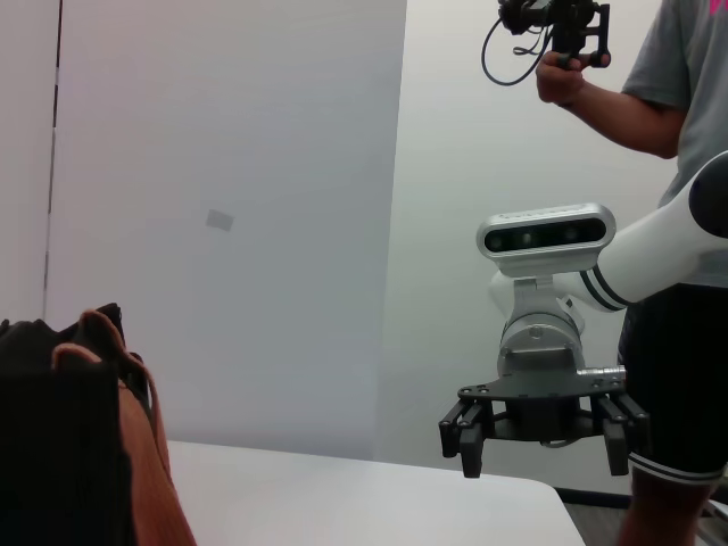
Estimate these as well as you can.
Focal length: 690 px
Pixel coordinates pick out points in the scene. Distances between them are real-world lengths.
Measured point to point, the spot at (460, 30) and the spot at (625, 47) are 0.5 m apart.
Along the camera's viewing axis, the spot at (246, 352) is 0.8 m out.
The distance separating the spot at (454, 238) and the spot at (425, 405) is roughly 0.5 m.
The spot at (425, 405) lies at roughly 2.2 m from the camera.
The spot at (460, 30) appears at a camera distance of 2.2 m.
